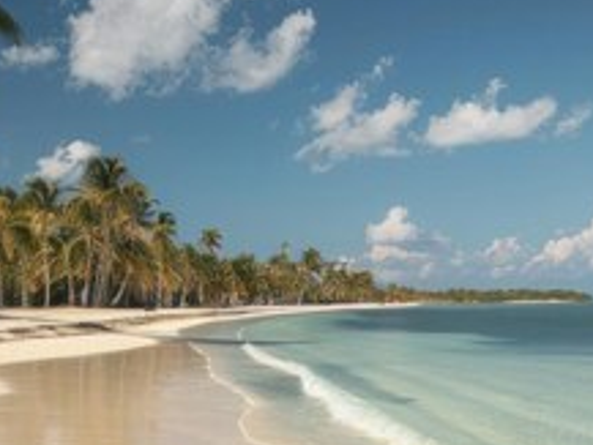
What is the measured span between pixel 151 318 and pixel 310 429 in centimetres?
5018

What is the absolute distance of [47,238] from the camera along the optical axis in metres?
63.1

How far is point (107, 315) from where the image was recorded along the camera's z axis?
57229 mm

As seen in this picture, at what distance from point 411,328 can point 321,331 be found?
29.9 ft

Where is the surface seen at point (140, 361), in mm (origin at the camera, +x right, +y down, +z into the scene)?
(-4048, 3846, 21556)

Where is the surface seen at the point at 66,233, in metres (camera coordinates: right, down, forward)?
(-19.72, 1.40, 73.58)

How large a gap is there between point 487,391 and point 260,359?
10.3 metres

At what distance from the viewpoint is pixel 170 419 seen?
35.8ft

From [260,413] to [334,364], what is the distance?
11.5m

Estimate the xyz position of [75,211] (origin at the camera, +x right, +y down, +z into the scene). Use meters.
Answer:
(-16.19, -0.47, 62.82)

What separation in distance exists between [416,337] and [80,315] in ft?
77.8

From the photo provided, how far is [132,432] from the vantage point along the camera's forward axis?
964 centimetres

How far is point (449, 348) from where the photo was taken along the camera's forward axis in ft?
105

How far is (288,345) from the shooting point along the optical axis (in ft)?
108

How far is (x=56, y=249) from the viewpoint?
67.7 m

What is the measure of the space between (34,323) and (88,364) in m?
18.6

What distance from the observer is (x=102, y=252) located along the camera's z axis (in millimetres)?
67525

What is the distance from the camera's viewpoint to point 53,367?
19184 millimetres
